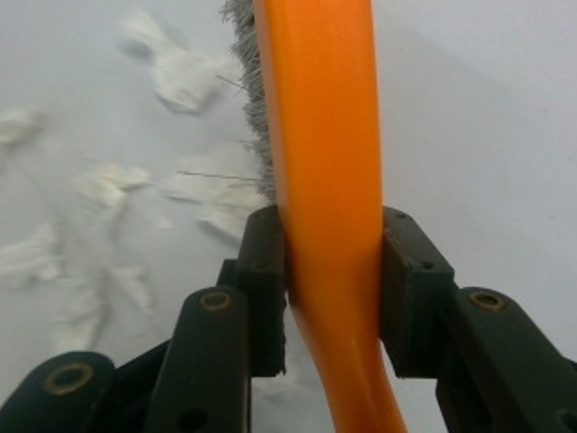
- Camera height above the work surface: 18.7 centimeters.
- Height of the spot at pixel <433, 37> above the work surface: 0.0 centimeters.
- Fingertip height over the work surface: 7.7 centimeters.
